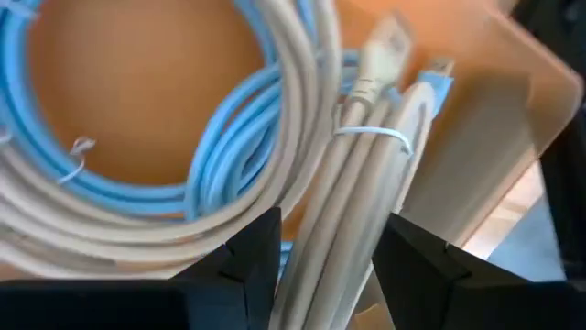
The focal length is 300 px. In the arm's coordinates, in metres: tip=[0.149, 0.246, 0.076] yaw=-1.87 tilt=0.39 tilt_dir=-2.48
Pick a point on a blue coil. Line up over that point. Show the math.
Blue coil: pixel (229, 174)
Where the gripper would land: (321, 217)
Gap right in the image ≈ -0.028 m
Gap up in the image ≈ -0.004 m
Image right, in the arm's axes = (cos(yaw), sin(yaw)) = (cos(-1.87), sin(-1.87)) = (-0.295, -0.956)
Image up, in the arm's axes = (-sin(yaw), cos(yaw)) = (0.956, -0.295)
Move = gap right * image right + gap up * image up = -0.028 * (-0.295, -0.956) + (-0.004) * (0.956, -0.295) = (0.004, 0.028) m
New position = tip + move = (0.149, 0.246) + (0.004, 0.028) = (0.153, 0.274) m
Distance to move = sqrt(0.004^2 + 0.028^2) = 0.028 m
Lined up before moving (within 0.02 m)? 0.028 >= 0.02, so no
